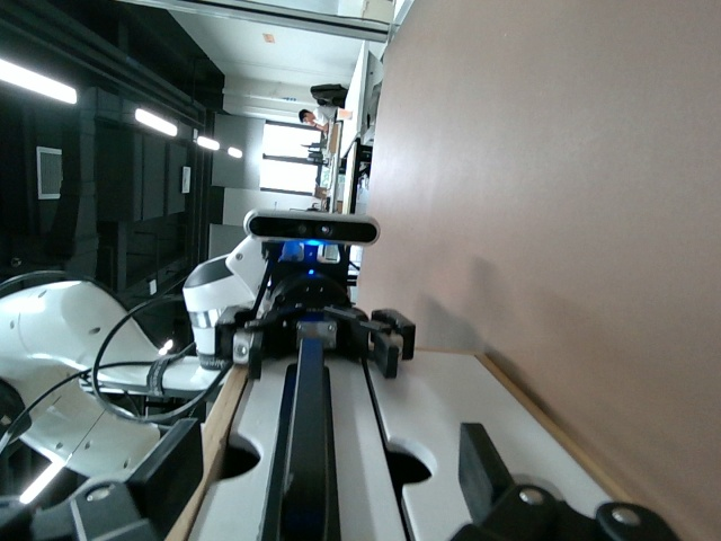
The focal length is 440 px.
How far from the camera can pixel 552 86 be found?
0.312 metres

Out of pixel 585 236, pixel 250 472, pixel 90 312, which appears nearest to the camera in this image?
pixel 250 472

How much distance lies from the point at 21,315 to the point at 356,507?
56.8 cm

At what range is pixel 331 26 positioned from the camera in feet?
4.077

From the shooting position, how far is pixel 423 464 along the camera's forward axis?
0.214 meters

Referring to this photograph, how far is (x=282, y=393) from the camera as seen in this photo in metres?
0.260

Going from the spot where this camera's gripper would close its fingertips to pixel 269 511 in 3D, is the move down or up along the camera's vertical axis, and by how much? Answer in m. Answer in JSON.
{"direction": "down", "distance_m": 0.028}

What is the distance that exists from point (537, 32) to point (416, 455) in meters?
0.327

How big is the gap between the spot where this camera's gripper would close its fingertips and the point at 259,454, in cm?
6.1

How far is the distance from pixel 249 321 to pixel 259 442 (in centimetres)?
11.4

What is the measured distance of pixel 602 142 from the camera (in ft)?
0.825

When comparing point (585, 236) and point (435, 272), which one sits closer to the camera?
point (585, 236)

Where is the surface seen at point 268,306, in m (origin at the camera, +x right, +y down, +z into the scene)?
(-0.077, 0.027, 0.353)

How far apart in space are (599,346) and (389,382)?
5.05 inches

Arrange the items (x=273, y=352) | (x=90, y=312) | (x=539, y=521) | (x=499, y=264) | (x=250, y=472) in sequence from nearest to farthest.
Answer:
(x=539, y=521) < (x=250, y=472) < (x=273, y=352) < (x=499, y=264) < (x=90, y=312)

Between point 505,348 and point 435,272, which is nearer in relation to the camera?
point 505,348

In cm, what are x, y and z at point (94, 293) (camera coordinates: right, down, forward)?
(-35.5, 2.8, 57.1)

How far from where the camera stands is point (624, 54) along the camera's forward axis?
23.8 cm

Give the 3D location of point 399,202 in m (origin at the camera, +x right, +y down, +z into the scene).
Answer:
(0.071, -0.138, 0.858)

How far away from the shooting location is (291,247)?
0.386m

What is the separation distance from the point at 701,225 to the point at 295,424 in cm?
18.7

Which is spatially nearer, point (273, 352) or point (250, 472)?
point (250, 472)

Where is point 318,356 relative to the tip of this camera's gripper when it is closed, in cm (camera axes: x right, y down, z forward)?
(-1.4, -1.3, 7.9)

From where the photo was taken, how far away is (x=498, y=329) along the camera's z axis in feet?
1.206

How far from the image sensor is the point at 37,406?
62.9 centimetres

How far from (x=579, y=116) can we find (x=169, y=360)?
0.511 meters

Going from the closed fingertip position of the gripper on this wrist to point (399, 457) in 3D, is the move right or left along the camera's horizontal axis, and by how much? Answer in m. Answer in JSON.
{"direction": "right", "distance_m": 0.029}
